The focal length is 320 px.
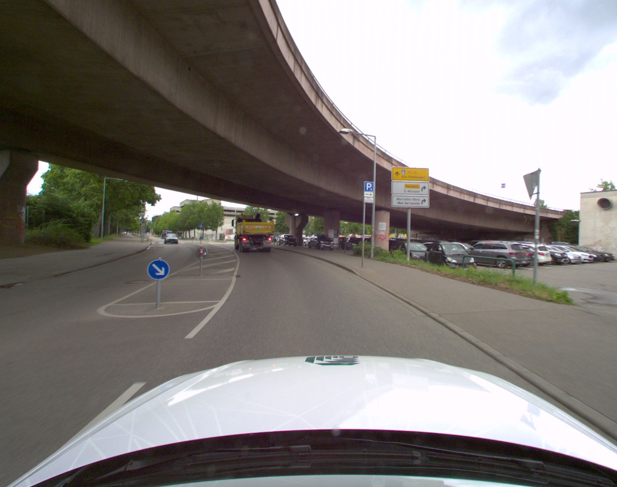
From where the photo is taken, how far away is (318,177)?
25828mm

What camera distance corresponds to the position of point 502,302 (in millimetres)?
6410

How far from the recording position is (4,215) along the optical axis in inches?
848

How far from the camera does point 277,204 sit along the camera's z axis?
44.6 metres

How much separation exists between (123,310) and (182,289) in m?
2.48

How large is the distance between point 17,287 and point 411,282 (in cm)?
1154

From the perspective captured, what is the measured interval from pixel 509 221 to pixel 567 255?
2893cm

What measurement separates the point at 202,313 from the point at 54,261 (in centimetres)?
1436

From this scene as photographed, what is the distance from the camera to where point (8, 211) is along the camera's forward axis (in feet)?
71.1

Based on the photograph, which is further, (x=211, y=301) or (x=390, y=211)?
(x=390, y=211)

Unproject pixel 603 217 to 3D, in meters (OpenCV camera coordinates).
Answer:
(28.61, -2.45, 29.36)

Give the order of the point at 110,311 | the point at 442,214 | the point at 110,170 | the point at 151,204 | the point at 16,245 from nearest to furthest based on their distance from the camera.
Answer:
the point at 110,311 → the point at 16,245 → the point at 110,170 → the point at 442,214 → the point at 151,204

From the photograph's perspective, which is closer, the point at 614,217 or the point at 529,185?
the point at 529,185

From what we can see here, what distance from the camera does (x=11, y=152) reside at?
68.4 ft

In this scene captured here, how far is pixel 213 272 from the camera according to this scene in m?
13.2

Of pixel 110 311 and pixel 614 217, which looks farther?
pixel 614 217

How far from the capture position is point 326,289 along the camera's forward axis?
29.1ft

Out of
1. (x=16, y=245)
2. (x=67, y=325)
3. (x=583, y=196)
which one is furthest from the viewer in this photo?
(x=583, y=196)

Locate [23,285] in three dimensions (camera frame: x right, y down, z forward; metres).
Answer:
(-8.66, 1.27, 10.50)

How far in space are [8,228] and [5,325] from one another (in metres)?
21.1

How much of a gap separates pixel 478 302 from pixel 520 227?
53.5m

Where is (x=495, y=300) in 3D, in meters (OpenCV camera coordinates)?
(3.92, 1.17, 6.53)

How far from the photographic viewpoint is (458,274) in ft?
34.9
